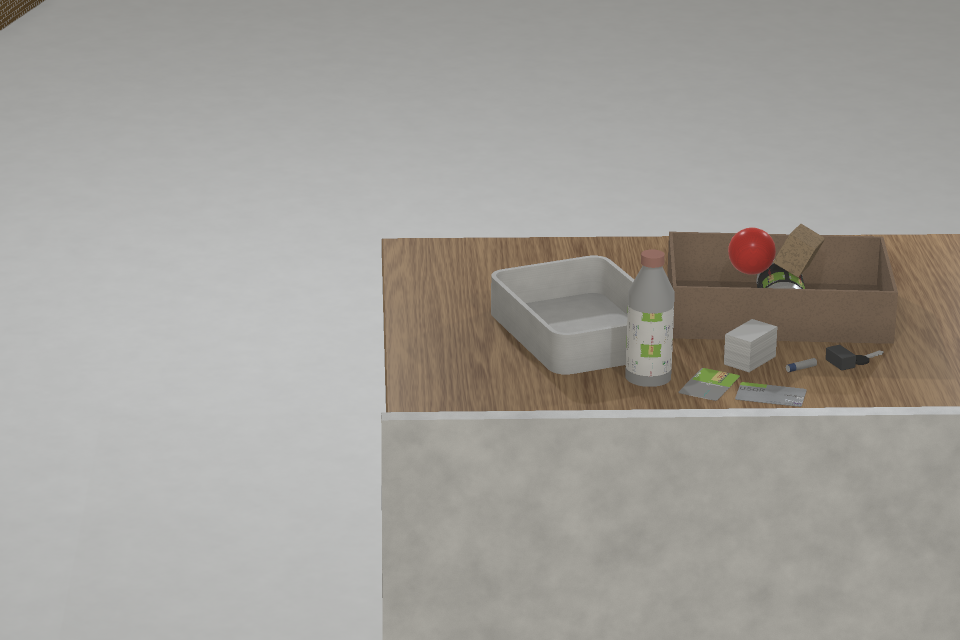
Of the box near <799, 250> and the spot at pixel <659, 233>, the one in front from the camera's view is the box near <799, 250>.
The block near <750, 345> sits 3.55 metres from the camera.
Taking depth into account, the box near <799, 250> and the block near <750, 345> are 0.20 metres apart.
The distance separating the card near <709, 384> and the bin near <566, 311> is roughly 0.29 metres.
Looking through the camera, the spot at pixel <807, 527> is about 3.02 metres away.
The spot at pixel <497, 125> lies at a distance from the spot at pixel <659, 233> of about 0.78 metres.
